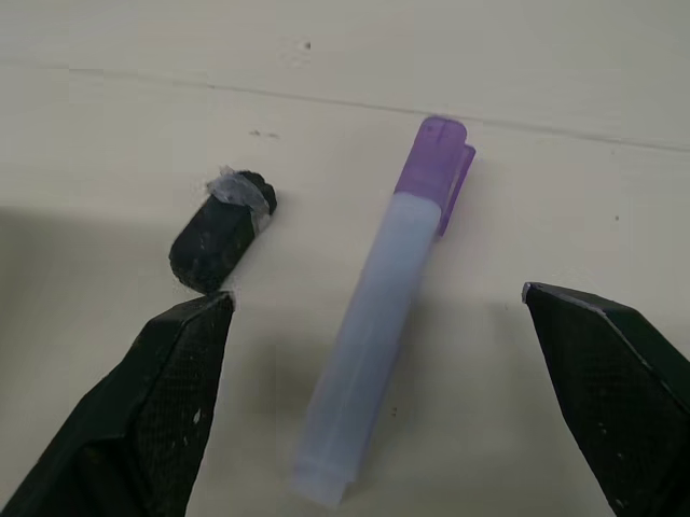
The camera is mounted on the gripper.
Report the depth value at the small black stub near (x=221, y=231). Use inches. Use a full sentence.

In this image, the depth of the small black stub near (x=221, y=231) is roughly 5.0 inches.

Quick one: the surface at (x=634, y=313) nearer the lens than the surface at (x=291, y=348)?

Yep

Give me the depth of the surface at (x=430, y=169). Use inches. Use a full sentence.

The range from the camera to the surface at (x=430, y=169) is 5.3 inches.

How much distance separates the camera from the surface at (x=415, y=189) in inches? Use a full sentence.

The camera sees the surface at (x=415, y=189) at a depth of 5.1 inches.

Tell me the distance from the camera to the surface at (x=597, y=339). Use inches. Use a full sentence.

The distance between the lens and the surface at (x=597, y=339) is 2.9 inches.

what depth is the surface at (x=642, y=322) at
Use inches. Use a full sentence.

The camera sees the surface at (x=642, y=322) at a depth of 2.8 inches.

